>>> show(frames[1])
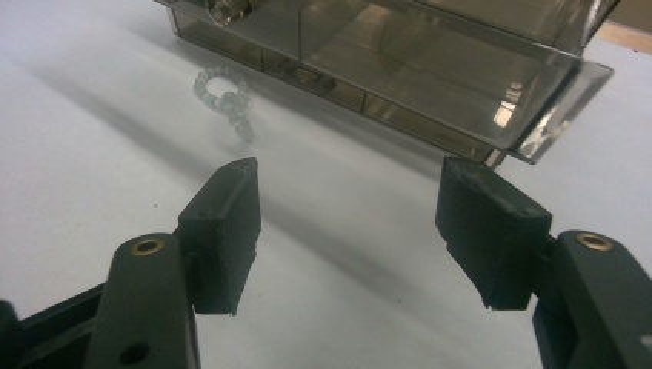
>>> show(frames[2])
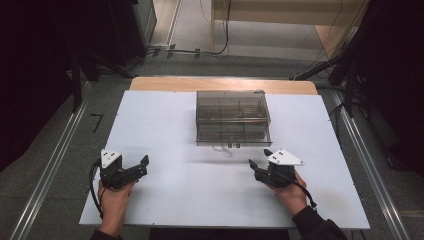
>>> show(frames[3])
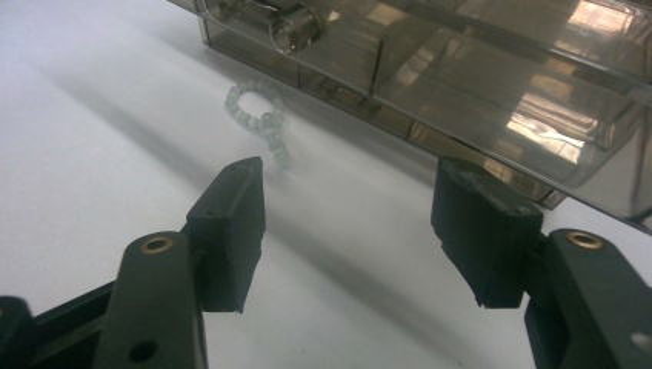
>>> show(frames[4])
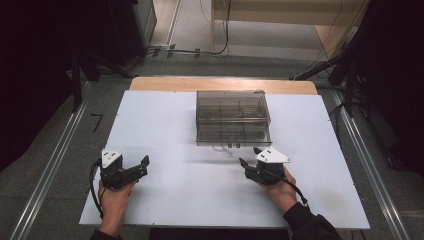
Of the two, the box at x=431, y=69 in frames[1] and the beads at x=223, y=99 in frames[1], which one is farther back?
beads
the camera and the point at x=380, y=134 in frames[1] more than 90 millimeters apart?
yes
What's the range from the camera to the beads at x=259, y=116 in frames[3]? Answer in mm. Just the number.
189
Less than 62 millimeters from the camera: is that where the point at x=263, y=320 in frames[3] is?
no
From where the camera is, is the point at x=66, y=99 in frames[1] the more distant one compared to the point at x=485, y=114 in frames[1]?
yes
